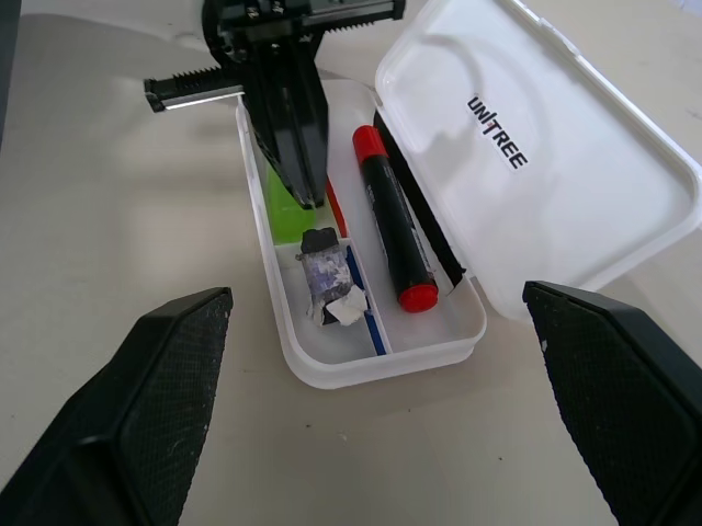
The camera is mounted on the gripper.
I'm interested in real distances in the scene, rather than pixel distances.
**Question:** What's the length of the vector from the spot at x=286, y=341 to the spot at x=335, y=329?
**Answer:** 1.2 inches.

**Question:** The spot at x=286, y=341 is how far from the camera?
**Answer:** 6.6 inches.

**Question:** The spot at x=335, y=329 nearer to the lens than the spot at x=589, y=361? (yes/no)
**Answer:** No.

**Question:** How far is the spot at x=331, y=261 from me, looking through this camera?
**Answer:** 7.1 inches.

**Question:** Are the camera and the spot at x=656, y=465 separated by more than 1 inch? (yes/no)
**Answer:** Yes.

**Question:** does the spot at x=411, y=193 sit closer to the lens than the spot at x=510, y=192 does
(yes/no)
**Answer:** No.

**Question:** Next, the distance between the spot at x=510, y=192 and the spot at x=656, y=465.
**Answer:** 5.9 inches.

**Question:** Calculate the distance from the spot at x=331, y=261 to the spot at x=589, y=361.
**Answer:** 4.5 inches.

